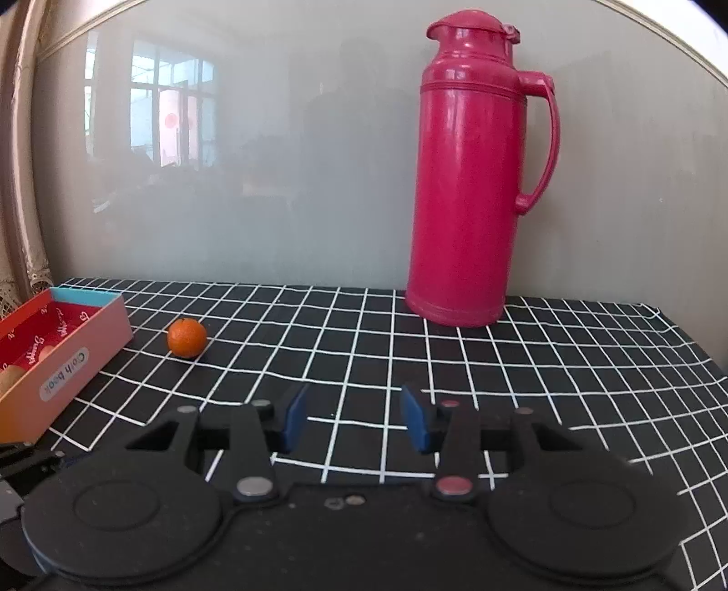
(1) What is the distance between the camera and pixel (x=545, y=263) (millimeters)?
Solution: 474
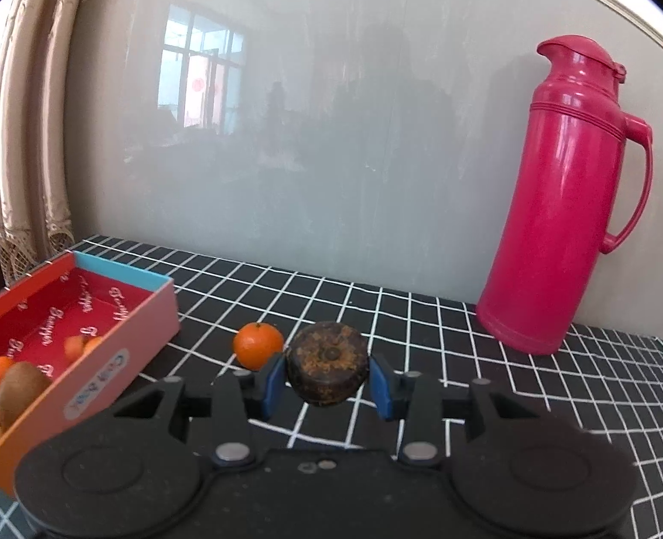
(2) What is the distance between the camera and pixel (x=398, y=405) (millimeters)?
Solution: 90
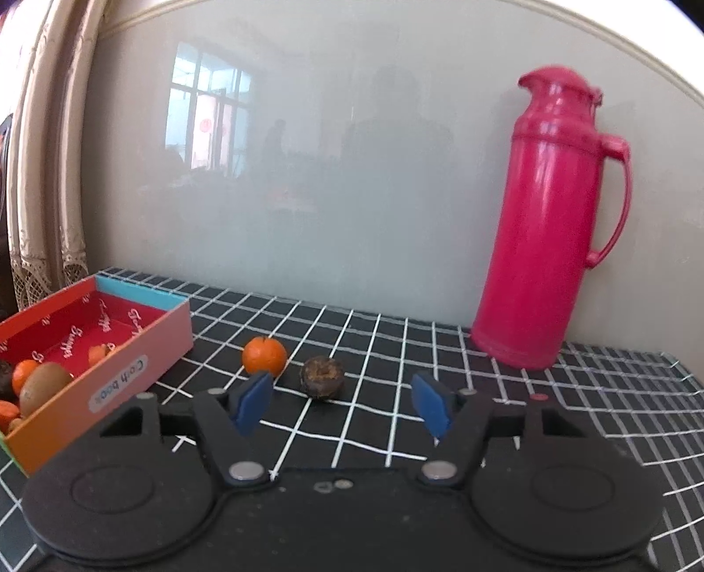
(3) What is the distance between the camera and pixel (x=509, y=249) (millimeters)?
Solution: 363
